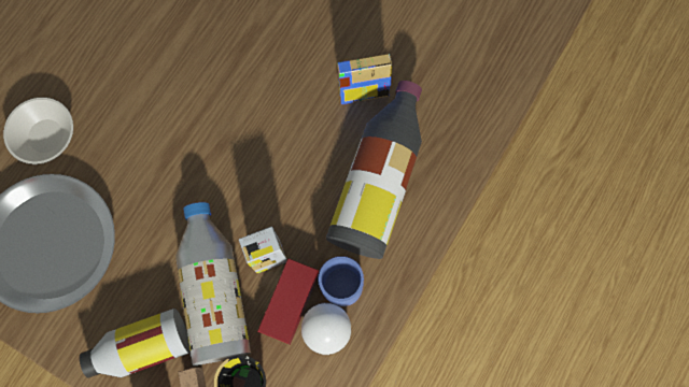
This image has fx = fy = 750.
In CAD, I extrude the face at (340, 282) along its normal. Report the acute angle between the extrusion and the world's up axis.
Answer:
0 deg
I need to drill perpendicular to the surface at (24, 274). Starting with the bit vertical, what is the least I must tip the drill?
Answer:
0 deg
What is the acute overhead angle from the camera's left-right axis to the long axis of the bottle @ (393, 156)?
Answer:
71 deg
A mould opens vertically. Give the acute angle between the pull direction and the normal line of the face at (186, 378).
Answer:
0 deg
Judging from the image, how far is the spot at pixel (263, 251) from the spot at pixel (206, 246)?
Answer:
2.8 inches
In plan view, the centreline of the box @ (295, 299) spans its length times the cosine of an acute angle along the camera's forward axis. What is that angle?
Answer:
27 deg
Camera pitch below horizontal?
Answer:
76 deg
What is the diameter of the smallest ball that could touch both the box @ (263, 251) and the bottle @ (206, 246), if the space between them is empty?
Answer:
0.6 inches
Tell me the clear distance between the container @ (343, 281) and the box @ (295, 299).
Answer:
0.3 inches
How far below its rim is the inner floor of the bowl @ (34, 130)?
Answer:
0.8 inches
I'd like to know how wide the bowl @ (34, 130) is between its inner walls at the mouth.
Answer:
3.2 inches
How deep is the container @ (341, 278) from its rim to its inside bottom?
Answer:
2.5 inches
